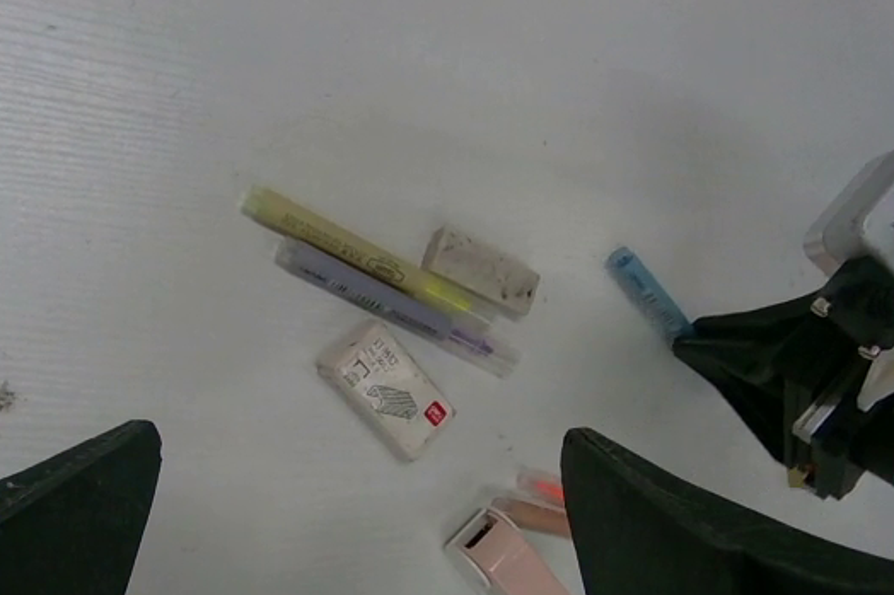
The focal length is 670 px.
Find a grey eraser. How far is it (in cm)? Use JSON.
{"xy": [481, 270], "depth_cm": 29.1}
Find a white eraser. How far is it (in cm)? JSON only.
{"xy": [386, 387], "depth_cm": 27.0}
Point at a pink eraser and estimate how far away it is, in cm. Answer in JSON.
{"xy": [516, 573], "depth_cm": 28.1}
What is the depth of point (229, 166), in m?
0.26
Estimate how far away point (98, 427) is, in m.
0.24
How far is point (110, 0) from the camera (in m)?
0.24
